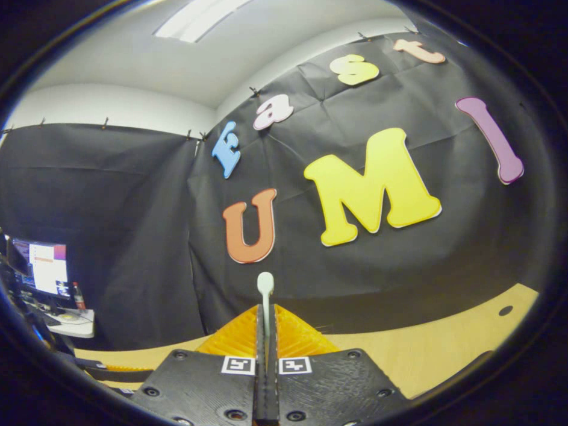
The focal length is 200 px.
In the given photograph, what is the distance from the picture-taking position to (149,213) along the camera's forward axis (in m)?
0.925

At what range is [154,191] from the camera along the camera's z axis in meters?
1.008

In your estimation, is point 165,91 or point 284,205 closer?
point 284,205

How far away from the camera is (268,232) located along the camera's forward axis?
0.743m

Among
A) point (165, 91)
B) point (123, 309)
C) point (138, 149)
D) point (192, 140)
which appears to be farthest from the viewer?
point (165, 91)

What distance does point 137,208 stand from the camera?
2.917 ft

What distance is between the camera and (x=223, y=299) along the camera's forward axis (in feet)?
2.602

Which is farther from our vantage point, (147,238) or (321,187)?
(147,238)

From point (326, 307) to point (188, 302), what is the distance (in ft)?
2.341

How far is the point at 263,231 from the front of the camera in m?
0.760

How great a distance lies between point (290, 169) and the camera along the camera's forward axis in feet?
2.455

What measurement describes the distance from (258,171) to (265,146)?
14.7 centimetres

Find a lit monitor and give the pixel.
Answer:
(44, 267)

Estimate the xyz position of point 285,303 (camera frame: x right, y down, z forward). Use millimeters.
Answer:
(11, 355, 604)

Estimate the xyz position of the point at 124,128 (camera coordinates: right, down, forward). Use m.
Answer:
(-1.176, -0.750, 0.936)

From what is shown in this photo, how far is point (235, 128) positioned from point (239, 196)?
0.550 metres

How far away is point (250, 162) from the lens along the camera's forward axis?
0.915 m

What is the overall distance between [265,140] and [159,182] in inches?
30.10
